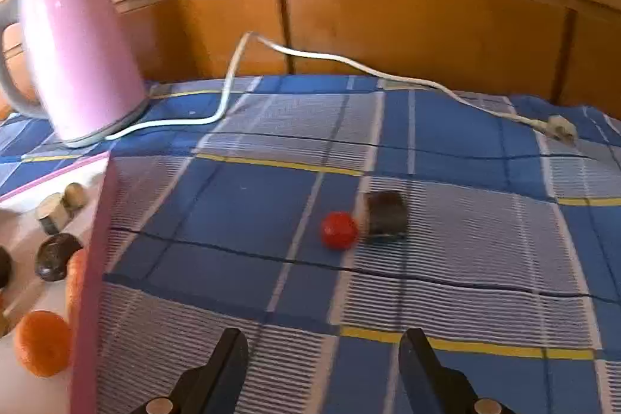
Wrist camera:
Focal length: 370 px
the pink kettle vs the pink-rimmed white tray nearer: pink-rimmed white tray
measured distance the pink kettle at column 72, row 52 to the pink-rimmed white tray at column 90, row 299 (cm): 32
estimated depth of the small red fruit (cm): 24
